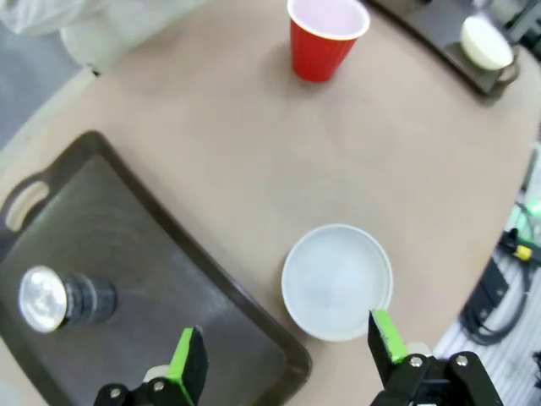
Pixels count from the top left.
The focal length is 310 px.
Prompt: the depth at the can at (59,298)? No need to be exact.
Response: Around 0.19 meters

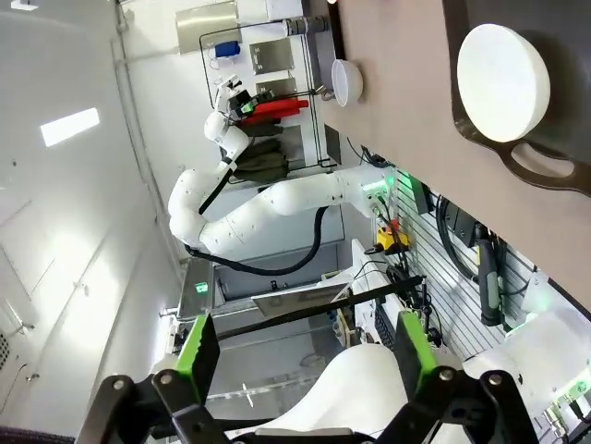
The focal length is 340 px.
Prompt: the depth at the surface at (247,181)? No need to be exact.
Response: Around 4.23 meters

